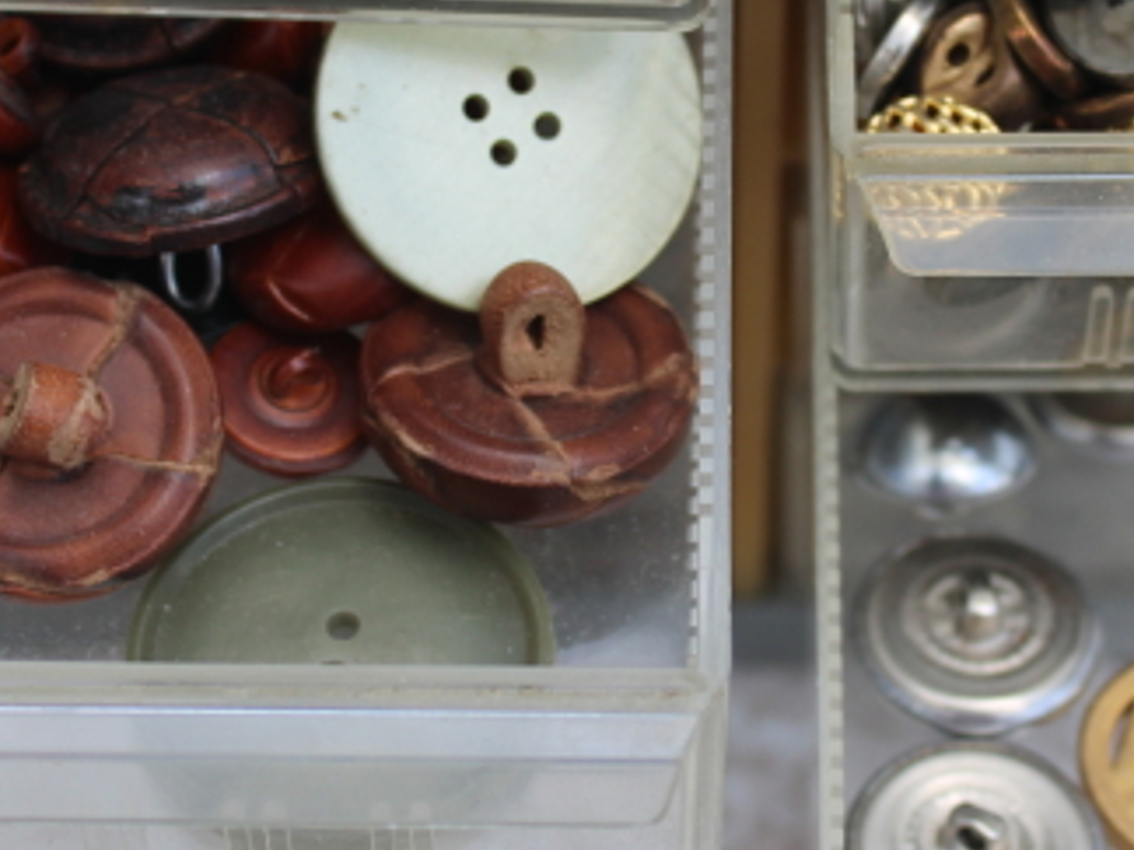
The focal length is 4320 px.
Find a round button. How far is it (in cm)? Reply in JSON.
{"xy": [330, 596], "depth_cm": 27.4}
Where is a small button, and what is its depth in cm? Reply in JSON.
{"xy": [509, 148], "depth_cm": 27.5}
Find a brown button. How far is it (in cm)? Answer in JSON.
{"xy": [50, 435], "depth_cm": 25.6}
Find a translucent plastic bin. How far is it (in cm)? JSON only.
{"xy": [222, 746], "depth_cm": 25.5}
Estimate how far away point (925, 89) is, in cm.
27.7
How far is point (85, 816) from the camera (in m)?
0.259
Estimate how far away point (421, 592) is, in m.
0.274
